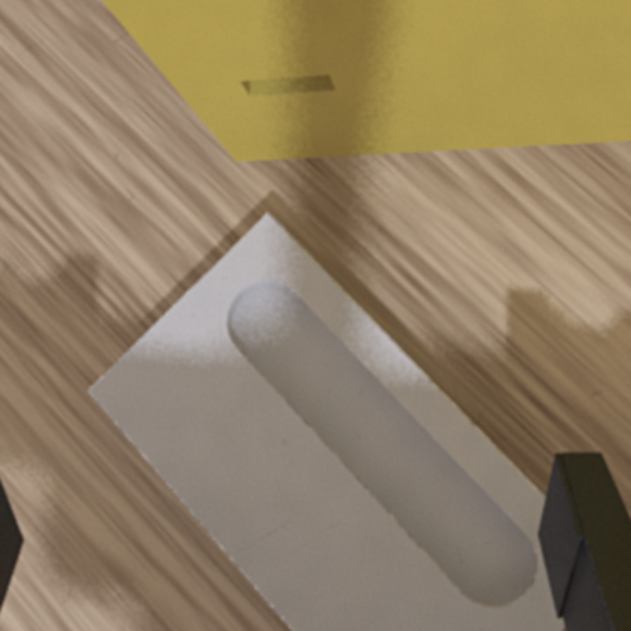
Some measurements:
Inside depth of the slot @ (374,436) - 0.4 centimetres
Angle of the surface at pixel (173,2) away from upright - 0 degrees
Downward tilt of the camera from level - 74 degrees
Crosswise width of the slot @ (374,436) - 1.7 centimetres
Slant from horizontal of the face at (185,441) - 0 degrees
